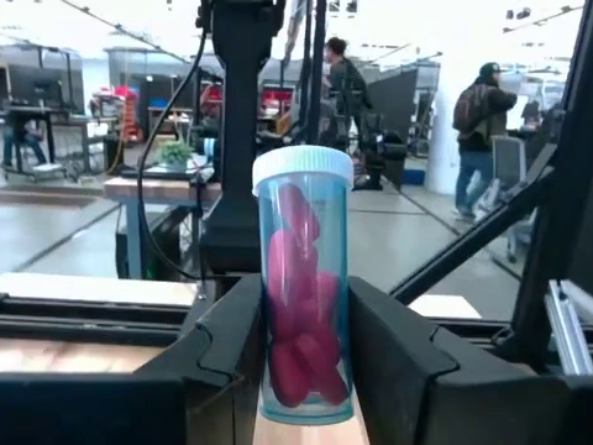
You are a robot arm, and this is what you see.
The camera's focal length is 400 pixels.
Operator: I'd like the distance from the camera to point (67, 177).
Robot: roughly 4.68 m
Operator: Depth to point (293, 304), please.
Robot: roughly 0.09 m
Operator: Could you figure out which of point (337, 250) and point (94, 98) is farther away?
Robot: point (94, 98)
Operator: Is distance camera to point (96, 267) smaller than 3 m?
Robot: yes
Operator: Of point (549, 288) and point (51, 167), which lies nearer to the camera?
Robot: point (549, 288)
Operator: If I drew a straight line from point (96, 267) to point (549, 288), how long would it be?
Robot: roughly 2.59 m
